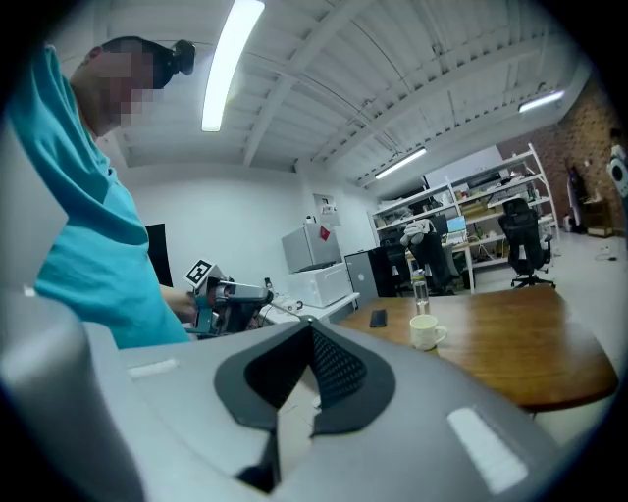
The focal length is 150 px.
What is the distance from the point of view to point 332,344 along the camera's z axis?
7.7 centimetres

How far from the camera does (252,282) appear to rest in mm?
2477

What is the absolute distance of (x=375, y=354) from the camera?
0.202 ft

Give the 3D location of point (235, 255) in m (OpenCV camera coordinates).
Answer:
(-1.363, 0.135, 2.414)

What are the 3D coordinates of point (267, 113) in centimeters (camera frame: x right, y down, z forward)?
(-76.0, -224.8, 190.8)

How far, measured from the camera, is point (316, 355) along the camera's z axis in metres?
0.094

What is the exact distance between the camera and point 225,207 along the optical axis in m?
2.469

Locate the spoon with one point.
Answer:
(290,309)

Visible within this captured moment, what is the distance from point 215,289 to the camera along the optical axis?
29.0 cm

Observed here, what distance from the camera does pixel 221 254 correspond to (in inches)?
90.21

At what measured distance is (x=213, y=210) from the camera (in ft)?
7.690
